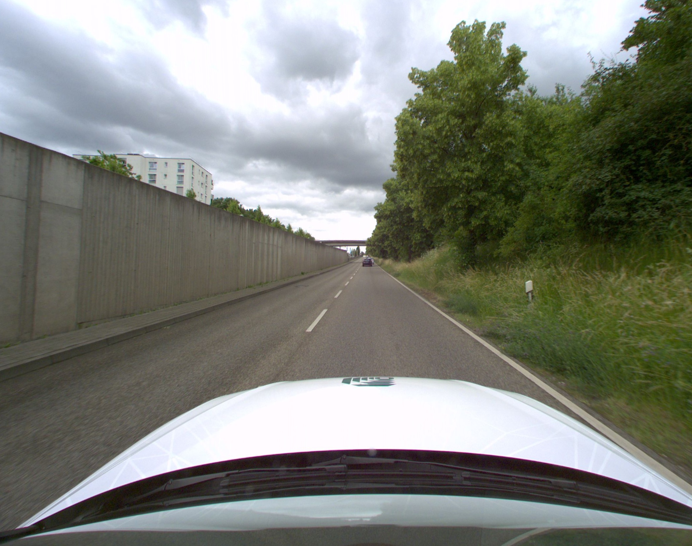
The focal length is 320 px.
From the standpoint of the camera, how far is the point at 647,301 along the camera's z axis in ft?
12.5

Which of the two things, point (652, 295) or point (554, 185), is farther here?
point (554, 185)

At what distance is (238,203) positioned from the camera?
70.4 m

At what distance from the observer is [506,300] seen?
6594 millimetres

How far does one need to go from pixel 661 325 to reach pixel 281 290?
14.7 m

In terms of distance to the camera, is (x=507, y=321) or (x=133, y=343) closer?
(x=507, y=321)

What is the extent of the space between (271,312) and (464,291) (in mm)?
5877

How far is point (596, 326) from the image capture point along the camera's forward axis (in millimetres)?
4391

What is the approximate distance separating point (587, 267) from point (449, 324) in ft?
10.2

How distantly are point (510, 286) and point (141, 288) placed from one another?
9129 millimetres

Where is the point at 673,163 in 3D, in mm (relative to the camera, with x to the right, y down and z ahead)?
(6398, -2112, 5737)

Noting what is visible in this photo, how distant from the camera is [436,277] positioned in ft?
45.0

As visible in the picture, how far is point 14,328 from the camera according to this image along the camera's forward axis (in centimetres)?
556

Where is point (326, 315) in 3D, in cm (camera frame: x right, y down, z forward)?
(-52, 114, 882)

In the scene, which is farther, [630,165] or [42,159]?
[630,165]

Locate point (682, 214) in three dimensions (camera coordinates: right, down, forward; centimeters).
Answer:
(622, -106, 546)

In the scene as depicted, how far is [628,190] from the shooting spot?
6105 millimetres

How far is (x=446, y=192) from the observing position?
15.1m

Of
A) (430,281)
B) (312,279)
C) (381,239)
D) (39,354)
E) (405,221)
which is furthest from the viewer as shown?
(381,239)

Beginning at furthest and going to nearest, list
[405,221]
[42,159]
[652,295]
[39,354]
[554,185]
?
[405,221] > [554,185] > [42,159] > [39,354] > [652,295]

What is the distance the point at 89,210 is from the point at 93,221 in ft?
0.76

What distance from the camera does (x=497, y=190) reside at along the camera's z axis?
11.7m

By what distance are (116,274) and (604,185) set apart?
37.6ft
